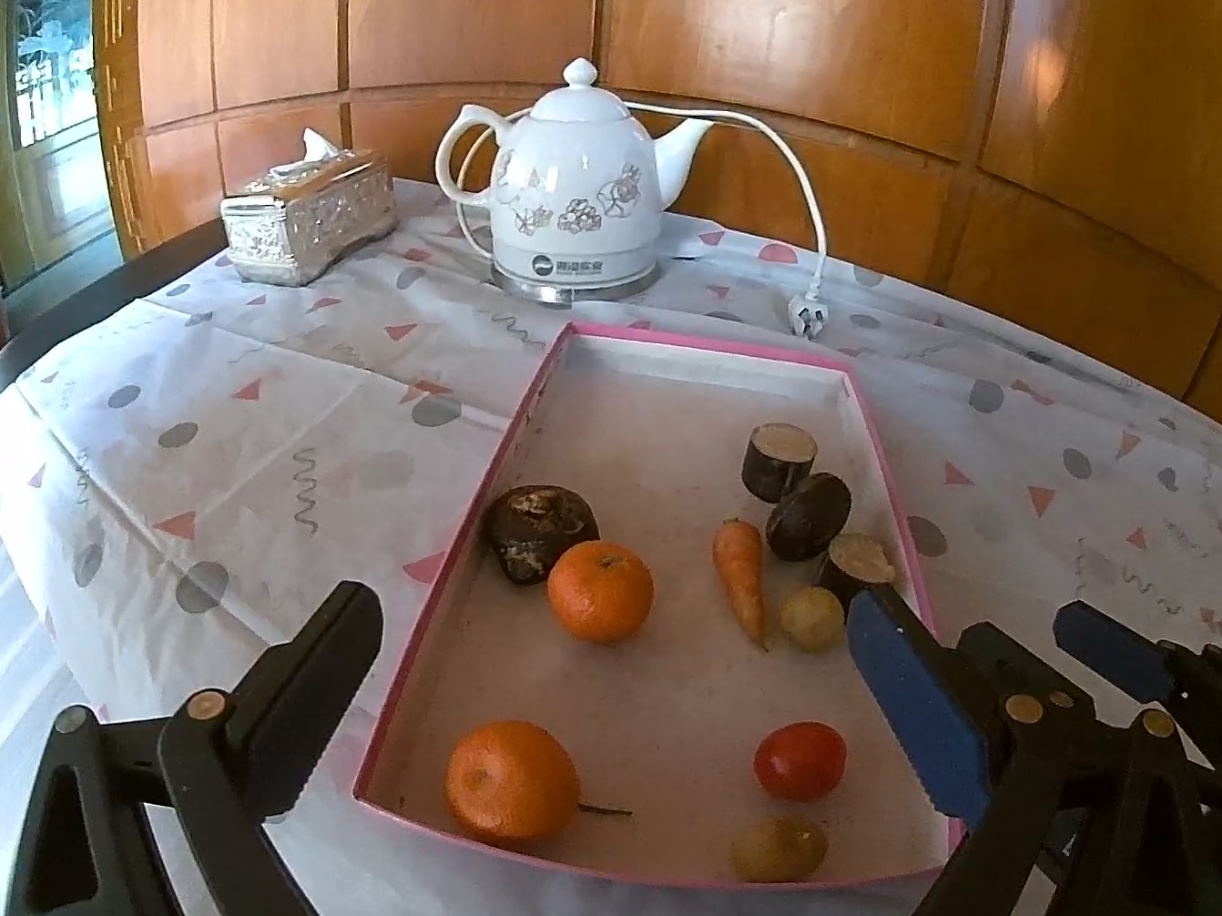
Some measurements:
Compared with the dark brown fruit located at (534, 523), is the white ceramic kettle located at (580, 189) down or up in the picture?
up
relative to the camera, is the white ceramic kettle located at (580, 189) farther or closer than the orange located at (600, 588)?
farther
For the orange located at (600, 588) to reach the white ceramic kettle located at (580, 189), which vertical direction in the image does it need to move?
up
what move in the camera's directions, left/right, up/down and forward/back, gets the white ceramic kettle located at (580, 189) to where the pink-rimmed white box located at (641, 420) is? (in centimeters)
right 4.1 centimetres / down 17.4 centimetres / back 7.9 centimetres
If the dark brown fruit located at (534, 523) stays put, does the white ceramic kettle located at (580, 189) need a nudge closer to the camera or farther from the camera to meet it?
closer
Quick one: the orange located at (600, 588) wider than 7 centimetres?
no
